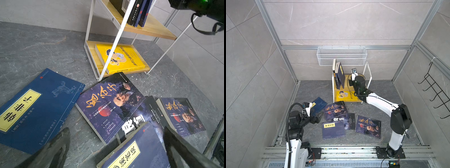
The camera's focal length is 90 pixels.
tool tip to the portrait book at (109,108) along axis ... 15.8 cm
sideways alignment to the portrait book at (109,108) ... left: 2.3 cm
